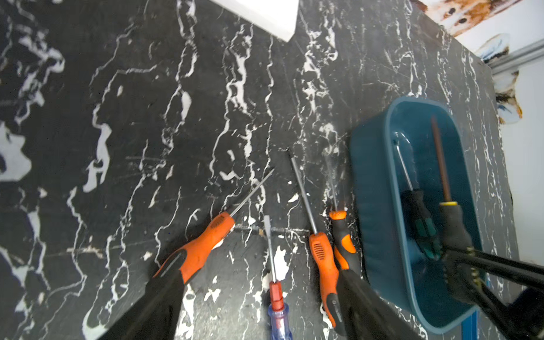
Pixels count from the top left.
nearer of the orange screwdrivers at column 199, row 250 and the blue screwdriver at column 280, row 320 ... the orange screwdrivers
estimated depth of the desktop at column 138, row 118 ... 7 inches
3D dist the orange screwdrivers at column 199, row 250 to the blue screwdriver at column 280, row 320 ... 4 inches
